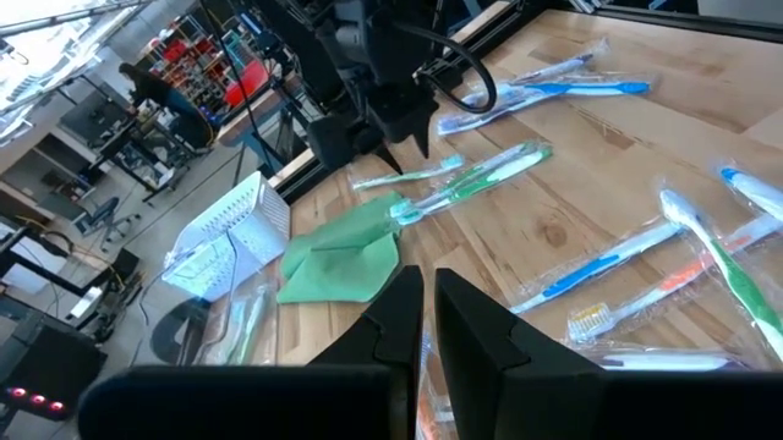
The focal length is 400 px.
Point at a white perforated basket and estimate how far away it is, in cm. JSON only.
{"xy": [251, 221], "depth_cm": 56.4}
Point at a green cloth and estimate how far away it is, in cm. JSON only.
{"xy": [340, 260], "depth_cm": 47.3}
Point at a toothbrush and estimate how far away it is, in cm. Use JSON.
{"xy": [662, 232], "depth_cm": 28.0}
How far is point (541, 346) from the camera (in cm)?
6.4
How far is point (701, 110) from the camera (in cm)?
33.6
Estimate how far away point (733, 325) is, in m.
0.223
